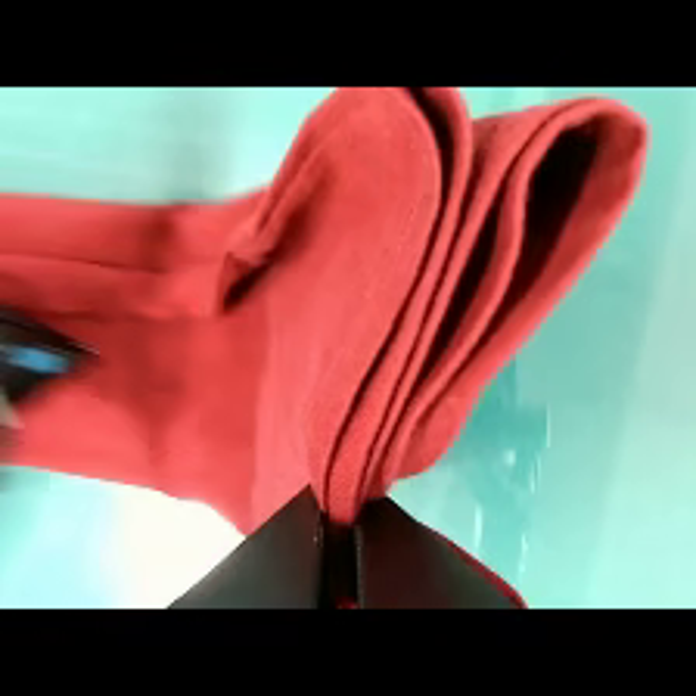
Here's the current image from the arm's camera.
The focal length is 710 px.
Measured from the camera, the farther of the point at [657, 281] and the point at [480, 585] is the point at [657, 281].
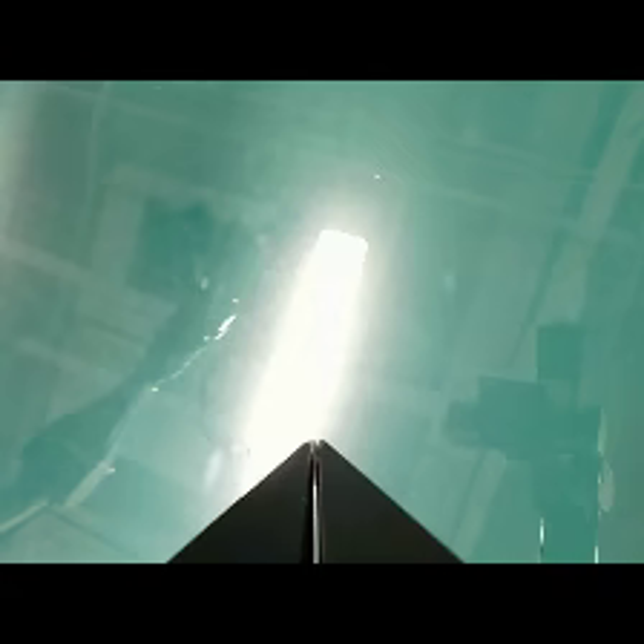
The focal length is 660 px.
Measured from the camera, the farther of the point at [352, 484] and the point at [340, 541] is the point at [352, 484].
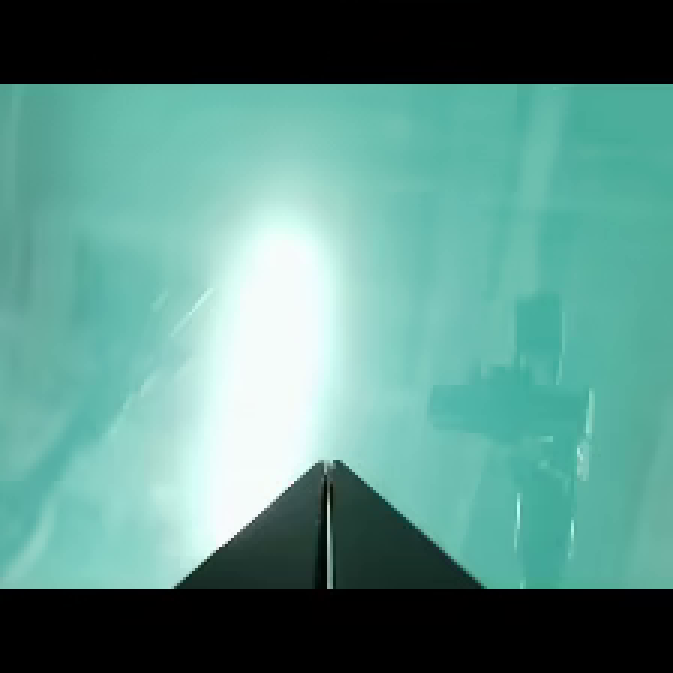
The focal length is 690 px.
Measured from the camera, the farther of the point at [40, 262] and the point at [250, 566] is the point at [40, 262].
